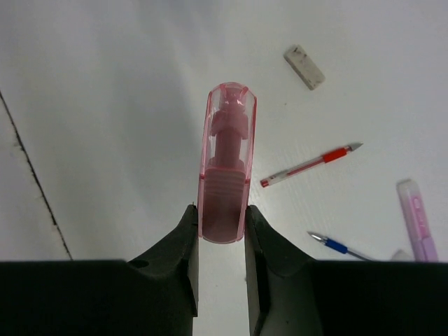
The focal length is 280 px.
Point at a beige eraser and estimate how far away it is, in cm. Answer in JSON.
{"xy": [296, 56], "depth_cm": 33.0}
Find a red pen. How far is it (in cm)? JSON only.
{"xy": [341, 152], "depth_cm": 34.2}
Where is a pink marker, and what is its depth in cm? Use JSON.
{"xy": [422, 241], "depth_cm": 34.9}
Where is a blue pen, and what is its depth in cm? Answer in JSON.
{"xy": [323, 239], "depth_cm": 35.1}
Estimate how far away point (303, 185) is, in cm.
34.7
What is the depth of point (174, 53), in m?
0.325
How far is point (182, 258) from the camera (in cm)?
7.9
